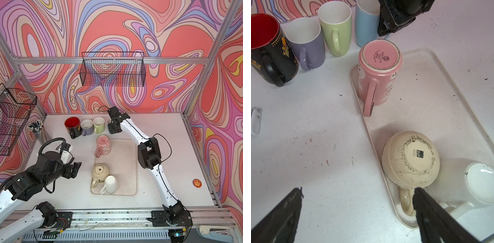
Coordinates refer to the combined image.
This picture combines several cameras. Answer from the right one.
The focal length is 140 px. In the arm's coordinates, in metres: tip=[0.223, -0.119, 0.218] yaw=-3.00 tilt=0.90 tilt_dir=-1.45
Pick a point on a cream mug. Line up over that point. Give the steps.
Cream mug: pixel (410, 157)
Spot straight below the gripper: (353, 191)
Error right in the picture ≈ 0.090 m
Error up in the picture ≈ 0.046 m
Picture right, in the arm's axes = (cos(yaw), sin(yaw)) = (cos(-3.00), sin(-3.00)) = (-0.990, -0.141)
Picture up, in the arm's axes = (-sin(yaw), cos(yaw)) = (0.141, -0.990)
Move = error right × picture right + error up × picture up = 0.090 × (-0.990, -0.141) + 0.046 × (0.141, -0.990) = (-0.083, -0.058) m
New position = tip + move = (0.223, -0.119) + (-0.083, -0.058) = (0.140, -0.177) m
Length of the move = √((-0.083)² + (-0.058)²) = 0.101 m
Lined up to begin with (within 0.02 m)? 0.101 ≥ 0.02, so no
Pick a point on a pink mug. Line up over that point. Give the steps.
Pink mug: pixel (378, 71)
Spot straight below the gripper: (353, 191)
Error right in the picture ≈ 0.044 m
Error up in the picture ≈ 0.185 m
Picture right, in the arm's axes = (cos(yaw), sin(yaw)) = (cos(-3.00), sin(-3.00)) = (-0.990, -0.141)
Picture up, in the arm's axes = (-sin(yaw), cos(yaw)) = (0.141, -0.990)
Move = error right × picture right + error up × picture up = 0.044 × (-0.990, -0.141) + 0.185 × (0.141, -0.990) = (-0.017, -0.189) m
New position = tip + move = (0.223, -0.119) + (-0.017, -0.189) = (0.206, -0.308) m
Length of the move = √((-0.017)² + (-0.189)²) = 0.190 m
Lined up to begin with (within 0.02 m)? 0.190 ≥ 0.02, so no
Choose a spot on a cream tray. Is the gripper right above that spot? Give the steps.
Cream tray: pixel (446, 94)
Spot straight below the gripper: (353, 191)
Error right in the picture ≈ 0.251 m
Error up in the picture ≈ 0.217 m
Picture right, in the arm's axes = (cos(yaw), sin(yaw)) = (cos(-3.00), sin(-3.00)) = (-0.990, -0.141)
Picture up, in the arm's axes = (-sin(yaw), cos(yaw)) = (0.141, -0.990)
Move = error right × picture right + error up × picture up = 0.251 × (-0.990, -0.141) + 0.217 × (0.141, -0.990) = (-0.218, -0.250) m
New position = tip + move = (0.223, -0.119) + (-0.218, -0.250) = (0.005, -0.369) m
Length of the move = √((-0.218)² + (-0.250)²) = 0.332 m
Lined up (within 0.02 m)? 0.332 ≥ 0.02, so no
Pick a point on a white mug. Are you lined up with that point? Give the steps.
White mug: pixel (473, 182)
Spot straight below the gripper: (353, 191)
Error right in the picture ≈ 0.173 m
Error up in the picture ≈ 0.010 m
Picture right, in the arm's axes = (cos(yaw), sin(yaw)) = (cos(-3.00), sin(-3.00)) = (-0.990, -0.141)
Picture up, in the arm's axes = (-sin(yaw), cos(yaw)) = (0.141, -0.990)
Move = error right × picture right + error up × picture up = 0.173 × (-0.990, -0.141) + 0.010 × (0.141, -0.990) = (-0.170, -0.034) m
New position = tip + move = (0.223, -0.119) + (-0.170, -0.034) = (0.053, -0.153) m
Length of the move = √((-0.170)² + (-0.034)²) = 0.173 m
Lined up (within 0.02 m)? 0.173 ≥ 0.02, so no
